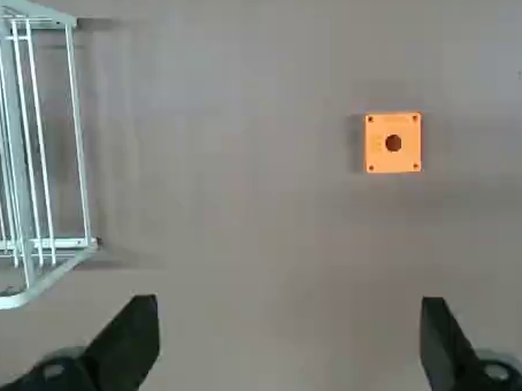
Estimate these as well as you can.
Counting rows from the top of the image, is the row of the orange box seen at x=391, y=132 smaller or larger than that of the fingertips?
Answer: smaller
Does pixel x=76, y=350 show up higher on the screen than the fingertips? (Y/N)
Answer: N
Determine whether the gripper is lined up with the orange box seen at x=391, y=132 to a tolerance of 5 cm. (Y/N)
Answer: N
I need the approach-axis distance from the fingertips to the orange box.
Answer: 43.1 cm
